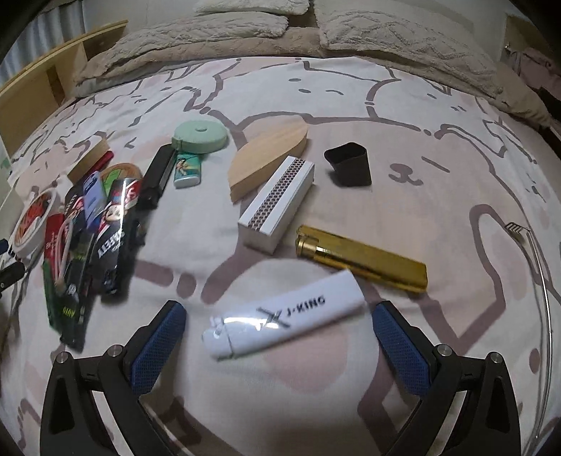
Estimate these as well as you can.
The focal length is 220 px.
**At what distance from the camera does the spot at pixel (253, 121) appear in inches?**
8.5

**What's the range from the camera to the spot at pixel (343, 92) in inches?**
10.7

**Need the farther of the spot at pixel (306, 172) and the spot at pixel (424, 303) from the camera.**
spot at pixel (306, 172)

**What's the range from the camera to the spot at pixel (254, 149) in inches?**
6.3

